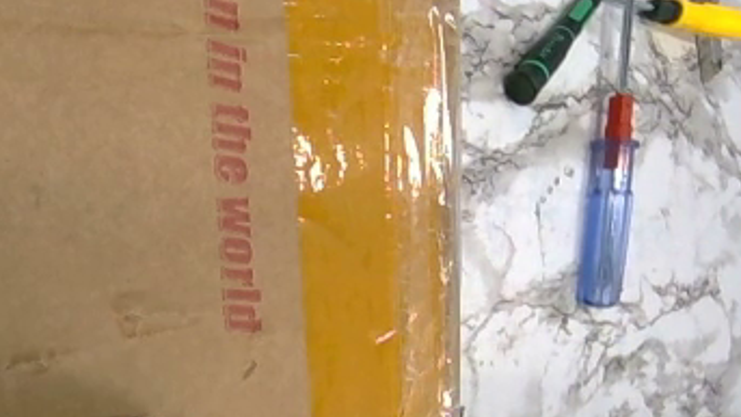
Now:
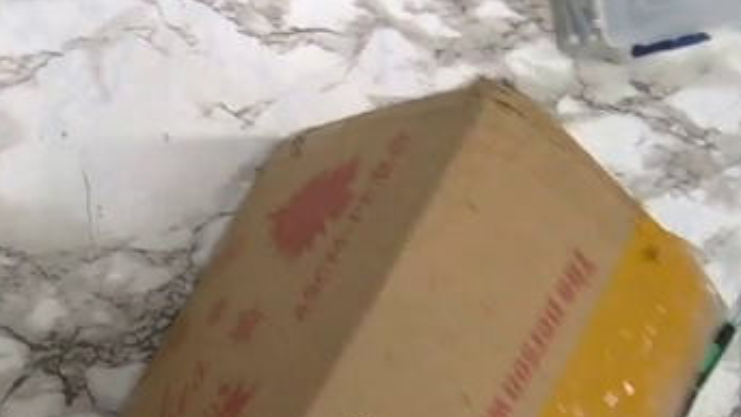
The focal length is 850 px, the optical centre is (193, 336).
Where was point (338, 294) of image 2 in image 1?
out of view
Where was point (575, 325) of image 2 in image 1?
out of view
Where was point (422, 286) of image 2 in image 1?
out of view
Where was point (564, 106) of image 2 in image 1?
out of view
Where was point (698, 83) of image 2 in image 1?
out of view
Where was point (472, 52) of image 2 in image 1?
out of view
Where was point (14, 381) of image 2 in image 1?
out of view
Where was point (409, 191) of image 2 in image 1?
out of view
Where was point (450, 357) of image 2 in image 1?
out of view
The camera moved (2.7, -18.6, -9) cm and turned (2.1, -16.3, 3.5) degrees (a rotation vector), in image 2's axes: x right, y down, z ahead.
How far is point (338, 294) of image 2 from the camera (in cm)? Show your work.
In image 1: out of view, so can't triangulate
Estimated depth ≈ 25.5 cm
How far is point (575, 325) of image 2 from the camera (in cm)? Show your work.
In image 1: out of view, so can't triangulate
Estimated depth ≈ 26.1 cm
